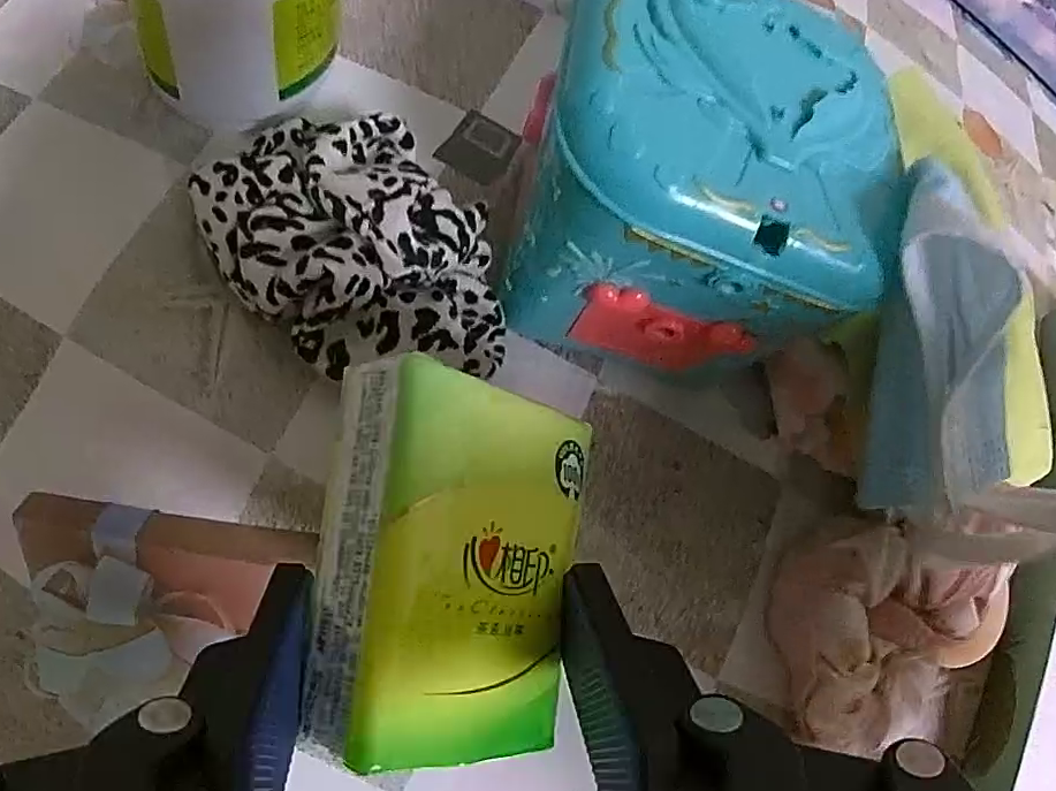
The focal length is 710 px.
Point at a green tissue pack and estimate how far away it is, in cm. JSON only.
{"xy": [453, 567], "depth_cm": 10.6}
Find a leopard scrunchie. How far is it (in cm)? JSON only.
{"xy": [347, 255], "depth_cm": 15.6}
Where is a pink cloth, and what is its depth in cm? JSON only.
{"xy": [873, 625], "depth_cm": 16.3}
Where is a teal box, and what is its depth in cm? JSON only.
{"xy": [699, 151], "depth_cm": 11.4}
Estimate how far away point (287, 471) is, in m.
0.174
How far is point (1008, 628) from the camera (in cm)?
18.7
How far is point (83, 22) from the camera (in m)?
0.205
